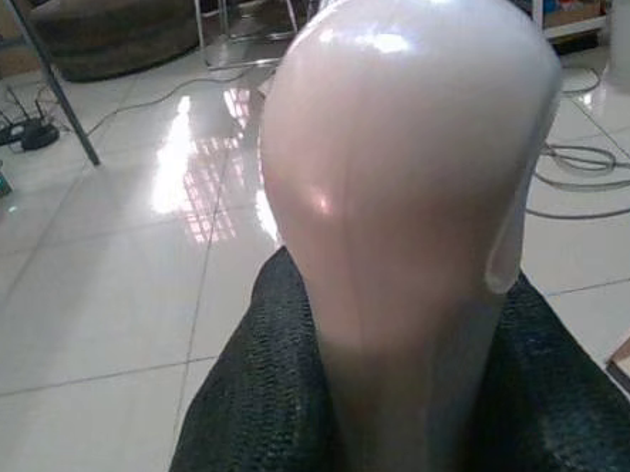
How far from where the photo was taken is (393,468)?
70 millimetres

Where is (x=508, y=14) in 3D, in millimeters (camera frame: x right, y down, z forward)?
(21, -24, 63)

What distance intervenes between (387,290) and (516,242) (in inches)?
0.57

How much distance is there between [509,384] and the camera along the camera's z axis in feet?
0.203

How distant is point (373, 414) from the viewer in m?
0.064

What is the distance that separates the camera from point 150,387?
1.033m

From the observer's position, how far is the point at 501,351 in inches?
2.53

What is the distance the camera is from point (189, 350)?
108.4 centimetres

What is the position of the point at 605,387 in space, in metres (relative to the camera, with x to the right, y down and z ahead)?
(0.031, 0.016, 0.060)

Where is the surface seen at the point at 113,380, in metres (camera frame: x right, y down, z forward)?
(-0.365, 0.262, 1.069)

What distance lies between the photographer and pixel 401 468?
7.0 centimetres

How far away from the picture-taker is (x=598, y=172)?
1.233 m

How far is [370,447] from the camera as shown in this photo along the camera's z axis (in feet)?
0.223
